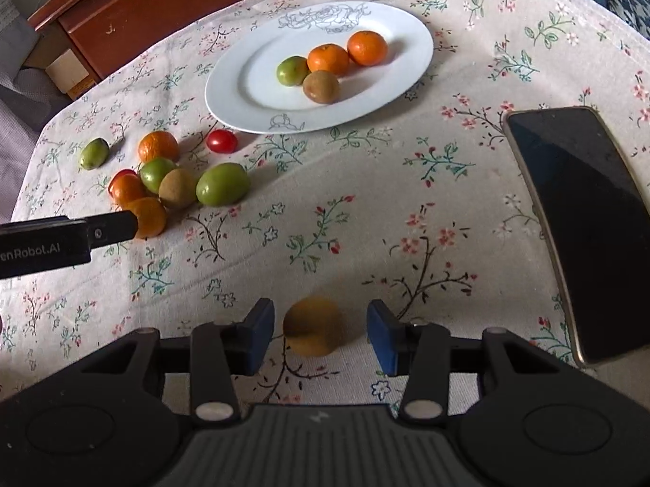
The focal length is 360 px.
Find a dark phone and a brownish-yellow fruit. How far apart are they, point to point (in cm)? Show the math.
Dark phone: at (594, 227), depth ~ 14.8 cm
Brownish-yellow fruit: at (312, 325), depth ~ 15.3 cm
Offset across the image ~ 15.7 cm
Depth offset = 15.3 - 14.8 = 0.5 cm
Straight-line distance = sqrt(offset across the image**2 + depth offset**2) = sqrt(15.7**2 + 0.5**2) = 15.7 cm
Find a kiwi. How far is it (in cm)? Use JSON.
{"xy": [320, 86], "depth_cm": 23.8}
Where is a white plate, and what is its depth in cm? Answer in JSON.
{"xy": [247, 94], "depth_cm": 28.7}
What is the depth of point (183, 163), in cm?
27.3
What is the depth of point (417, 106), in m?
0.236
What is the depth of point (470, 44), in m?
0.261
